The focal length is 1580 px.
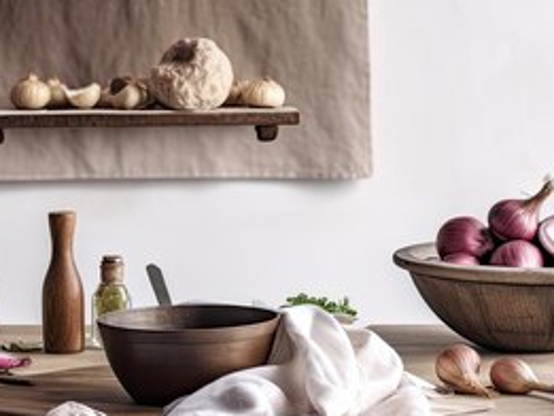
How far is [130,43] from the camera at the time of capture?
4.31m

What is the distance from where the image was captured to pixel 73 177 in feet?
14.3

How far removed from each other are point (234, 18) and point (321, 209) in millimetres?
576

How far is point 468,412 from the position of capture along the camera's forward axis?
6.93 feet

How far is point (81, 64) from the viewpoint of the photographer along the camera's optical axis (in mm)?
4316

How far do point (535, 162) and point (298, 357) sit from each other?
2.42 m

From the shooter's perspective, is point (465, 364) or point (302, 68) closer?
point (465, 364)

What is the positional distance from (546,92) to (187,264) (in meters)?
1.10

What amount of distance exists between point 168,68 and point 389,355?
206 centimetres

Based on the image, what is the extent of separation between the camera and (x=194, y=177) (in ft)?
14.2

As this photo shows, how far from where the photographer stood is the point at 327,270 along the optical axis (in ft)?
14.4

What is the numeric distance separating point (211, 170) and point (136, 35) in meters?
0.42

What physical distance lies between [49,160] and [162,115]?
45cm

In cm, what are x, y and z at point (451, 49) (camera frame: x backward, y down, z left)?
(-431, -43, -48)

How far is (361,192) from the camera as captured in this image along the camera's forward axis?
436 cm

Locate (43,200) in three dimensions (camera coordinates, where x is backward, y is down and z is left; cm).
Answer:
(-439, -2, 64)

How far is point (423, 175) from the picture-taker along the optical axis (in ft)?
14.2

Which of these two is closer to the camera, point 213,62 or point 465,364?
point 465,364

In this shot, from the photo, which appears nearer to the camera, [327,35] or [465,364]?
[465,364]

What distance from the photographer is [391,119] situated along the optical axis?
14.2ft

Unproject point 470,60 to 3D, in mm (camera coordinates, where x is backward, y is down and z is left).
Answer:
(-4314, -404, -529)
